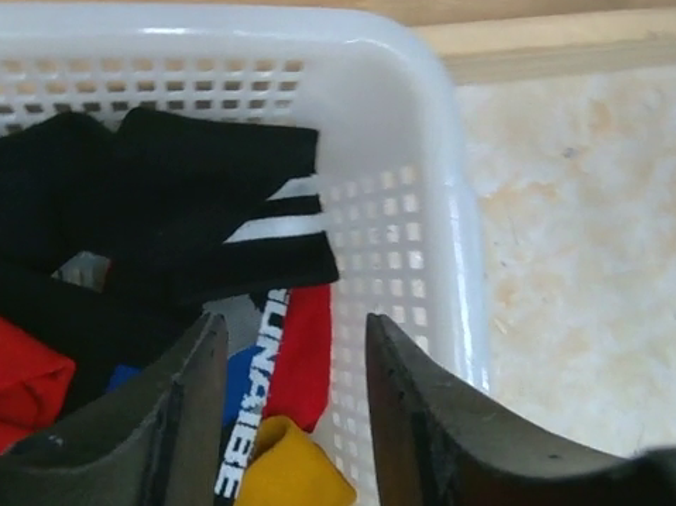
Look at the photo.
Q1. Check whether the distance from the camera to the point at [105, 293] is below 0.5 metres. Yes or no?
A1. yes

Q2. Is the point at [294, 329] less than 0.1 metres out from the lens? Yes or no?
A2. no

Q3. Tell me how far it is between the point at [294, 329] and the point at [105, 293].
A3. 0.08 metres

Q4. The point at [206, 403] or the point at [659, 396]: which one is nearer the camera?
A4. the point at [206, 403]

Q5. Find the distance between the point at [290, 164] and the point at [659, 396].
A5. 0.25 metres

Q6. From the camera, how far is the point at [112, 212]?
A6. 0.26 metres

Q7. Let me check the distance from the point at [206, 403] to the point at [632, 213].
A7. 0.31 metres

